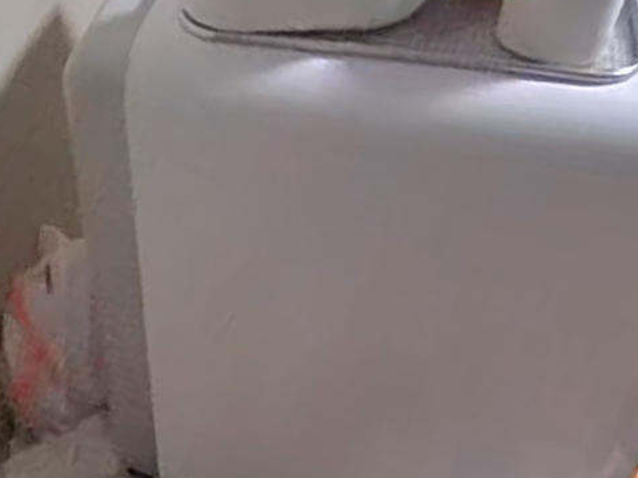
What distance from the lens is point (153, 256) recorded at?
0.571 meters

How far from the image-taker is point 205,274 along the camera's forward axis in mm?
582

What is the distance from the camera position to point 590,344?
23.07 inches

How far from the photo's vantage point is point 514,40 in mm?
512

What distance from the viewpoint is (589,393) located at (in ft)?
1.991

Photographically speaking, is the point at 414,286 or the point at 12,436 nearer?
the point at 414,286

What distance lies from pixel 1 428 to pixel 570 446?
0.437 m

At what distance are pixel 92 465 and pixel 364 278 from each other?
33.8 cm

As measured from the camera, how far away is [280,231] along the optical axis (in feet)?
1.817

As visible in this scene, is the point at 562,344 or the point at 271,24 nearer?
the point at 271,24

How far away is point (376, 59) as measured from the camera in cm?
47.2

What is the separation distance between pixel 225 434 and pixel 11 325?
223mm

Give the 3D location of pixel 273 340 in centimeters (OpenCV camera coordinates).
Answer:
(-3.0, 6.5, 61.5)

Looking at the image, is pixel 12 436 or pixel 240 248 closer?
pixel 240 248

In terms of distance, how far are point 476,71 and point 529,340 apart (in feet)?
0.635

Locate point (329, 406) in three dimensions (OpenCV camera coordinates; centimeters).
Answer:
(0.5, 11.1, 64.1)

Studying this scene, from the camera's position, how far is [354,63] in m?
0.473

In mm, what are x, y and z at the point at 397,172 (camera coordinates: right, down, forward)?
(40, -35, 510)

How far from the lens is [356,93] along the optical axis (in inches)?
18.69

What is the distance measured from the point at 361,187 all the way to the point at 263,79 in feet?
0.284

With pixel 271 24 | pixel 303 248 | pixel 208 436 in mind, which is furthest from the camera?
pixel 208 436

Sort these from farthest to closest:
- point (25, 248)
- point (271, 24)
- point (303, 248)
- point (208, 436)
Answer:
point (25, 248), point (208, 436), point (303, 248), point (271, 24)

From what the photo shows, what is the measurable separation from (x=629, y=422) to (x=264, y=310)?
22.8 centimetres
